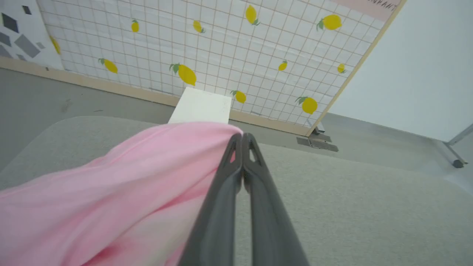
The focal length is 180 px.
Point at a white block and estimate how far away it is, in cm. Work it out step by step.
Position in the image: (202, 106)
Edges: (177, 105), (230, 105)
Size in pixels = 230 - 177 = 53 px
Actual size ~ 22.9 cm
Distance from the camera = focal length * actual size / size in pixels = 180 * 22.9 / 53 = 77.8 cm
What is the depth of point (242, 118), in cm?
93.7
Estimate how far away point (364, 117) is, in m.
1.12
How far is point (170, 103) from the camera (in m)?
0.90
